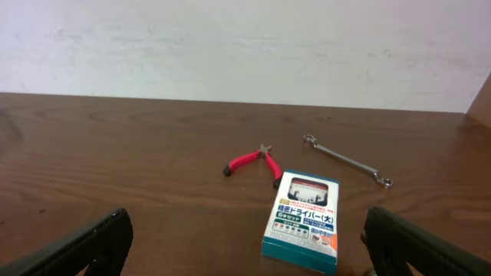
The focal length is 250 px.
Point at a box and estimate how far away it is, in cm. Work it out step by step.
Position in the image: (304, 221)
Edge pixels: (272, 210), (336, 229)
Size in pixels = √((336 − 272)² + (229 − 210)²) = 67 px
True size ≈ 7.3 cm
Depth = focal length × true size / size in pixels = 250 × 7.3 / 67 = 27.2 cm
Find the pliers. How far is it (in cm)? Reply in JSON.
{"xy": [244, 160], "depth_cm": 40.5}
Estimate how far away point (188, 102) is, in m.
0.607
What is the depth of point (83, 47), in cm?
55.7
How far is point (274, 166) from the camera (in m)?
0.393
